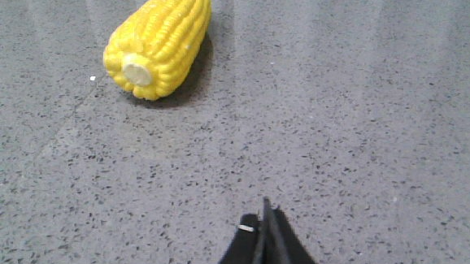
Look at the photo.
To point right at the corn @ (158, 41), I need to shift six centimetres left and four centimetres up.
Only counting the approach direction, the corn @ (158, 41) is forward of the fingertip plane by fourteen centimetres.
